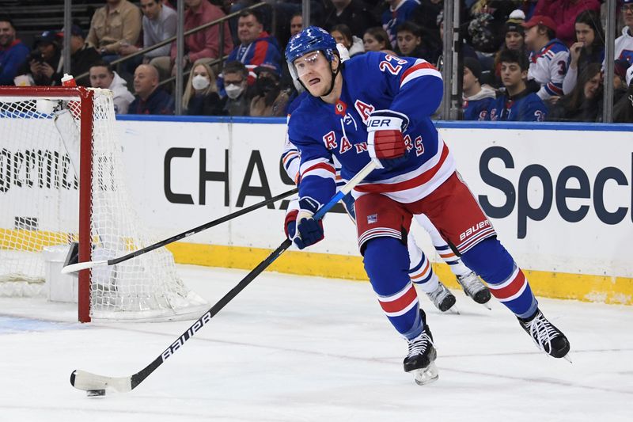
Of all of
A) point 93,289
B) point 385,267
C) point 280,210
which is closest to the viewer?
point 385,267

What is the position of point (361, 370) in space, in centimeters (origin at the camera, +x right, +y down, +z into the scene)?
(15, 53, 750)

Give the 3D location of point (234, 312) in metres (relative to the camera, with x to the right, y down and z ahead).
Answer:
(-0.37, 0.46, 10.20)

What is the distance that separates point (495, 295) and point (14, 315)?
3.40m

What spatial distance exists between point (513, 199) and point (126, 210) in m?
2.10

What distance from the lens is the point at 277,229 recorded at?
12.7m

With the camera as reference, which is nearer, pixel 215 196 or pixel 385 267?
pixel 385 267

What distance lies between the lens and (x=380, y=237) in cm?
680

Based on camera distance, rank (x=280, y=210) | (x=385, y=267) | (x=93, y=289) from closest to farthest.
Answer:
(x=385, y=267) < (x=93, y=289) < (x=280, y=210)

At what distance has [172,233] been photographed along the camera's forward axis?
13.6 m

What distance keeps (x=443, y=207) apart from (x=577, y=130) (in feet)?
12.2

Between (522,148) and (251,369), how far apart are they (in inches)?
145

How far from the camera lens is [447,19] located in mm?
11578

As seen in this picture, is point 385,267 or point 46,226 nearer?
point 385,267

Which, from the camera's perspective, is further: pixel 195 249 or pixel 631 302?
pixel 195 249

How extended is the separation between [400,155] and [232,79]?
694 centimetres

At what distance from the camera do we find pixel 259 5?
13.3m

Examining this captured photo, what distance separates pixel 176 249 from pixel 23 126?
1269mm

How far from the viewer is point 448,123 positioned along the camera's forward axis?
1147 cm

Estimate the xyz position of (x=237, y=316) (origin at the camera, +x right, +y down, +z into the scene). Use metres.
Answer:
(-0.35, 0.47, 9.96)

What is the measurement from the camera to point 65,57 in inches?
604

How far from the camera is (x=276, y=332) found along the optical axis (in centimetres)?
907

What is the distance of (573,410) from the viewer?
6324 mm
